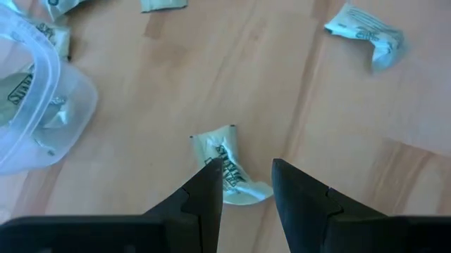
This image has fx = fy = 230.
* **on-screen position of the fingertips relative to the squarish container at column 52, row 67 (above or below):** below
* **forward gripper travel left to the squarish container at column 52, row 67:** 1.7 cm
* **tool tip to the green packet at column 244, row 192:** 4.0 cm
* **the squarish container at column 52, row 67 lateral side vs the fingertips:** left
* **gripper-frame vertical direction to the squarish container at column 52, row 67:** up
